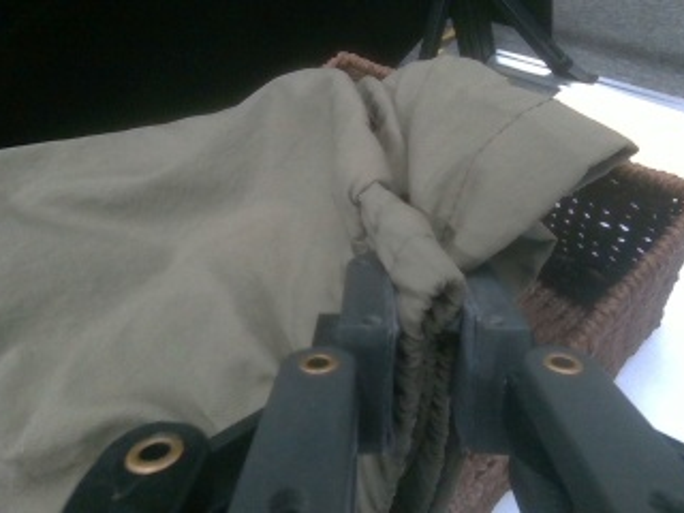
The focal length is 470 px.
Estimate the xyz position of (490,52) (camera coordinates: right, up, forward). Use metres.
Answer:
(0.464, 0.636, 1.413)

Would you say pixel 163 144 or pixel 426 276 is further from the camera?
pixel 163 144

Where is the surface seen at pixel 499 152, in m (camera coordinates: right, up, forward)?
(0.033, 0.021, 0.094)

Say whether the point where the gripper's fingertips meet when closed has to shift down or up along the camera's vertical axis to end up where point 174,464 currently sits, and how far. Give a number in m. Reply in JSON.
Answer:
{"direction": "down", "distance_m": 0.018}

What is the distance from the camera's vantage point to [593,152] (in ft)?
0.287

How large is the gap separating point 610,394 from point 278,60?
1203mm

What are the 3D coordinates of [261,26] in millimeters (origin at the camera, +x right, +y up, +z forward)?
(-180, 524, 1069)

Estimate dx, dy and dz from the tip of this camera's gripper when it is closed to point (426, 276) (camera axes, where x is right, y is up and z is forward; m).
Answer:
(-0.001, 0.003, -0.026)

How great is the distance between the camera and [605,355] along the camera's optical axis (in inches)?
8.38

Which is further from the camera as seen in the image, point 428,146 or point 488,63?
point 488,63

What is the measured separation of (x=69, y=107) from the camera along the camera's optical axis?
90.5cm

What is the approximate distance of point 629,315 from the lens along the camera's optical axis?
0.650ft

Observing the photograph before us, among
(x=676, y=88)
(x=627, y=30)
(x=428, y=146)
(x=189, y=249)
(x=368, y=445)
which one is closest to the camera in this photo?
(x=368, y=445)

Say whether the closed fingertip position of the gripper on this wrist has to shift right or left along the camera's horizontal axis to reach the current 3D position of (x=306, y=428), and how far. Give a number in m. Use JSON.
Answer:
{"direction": "left", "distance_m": 0.021}

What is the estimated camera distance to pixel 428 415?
0.296 feet

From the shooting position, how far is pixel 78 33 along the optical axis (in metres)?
0.853

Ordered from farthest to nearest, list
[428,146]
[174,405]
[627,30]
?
[627,30] > [174,405] > [428,146]

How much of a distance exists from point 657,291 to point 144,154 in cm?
24.3

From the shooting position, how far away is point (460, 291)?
0.281 feet

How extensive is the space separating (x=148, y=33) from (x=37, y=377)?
3.015 feet

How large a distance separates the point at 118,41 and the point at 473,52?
0.996m

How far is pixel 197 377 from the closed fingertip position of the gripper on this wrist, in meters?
0.087

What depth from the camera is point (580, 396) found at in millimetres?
60

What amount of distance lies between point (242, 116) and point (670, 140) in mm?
347

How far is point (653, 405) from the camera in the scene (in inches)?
9.92

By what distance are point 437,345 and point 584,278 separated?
9.76 inches

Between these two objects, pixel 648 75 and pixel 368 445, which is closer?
pixel 368 445
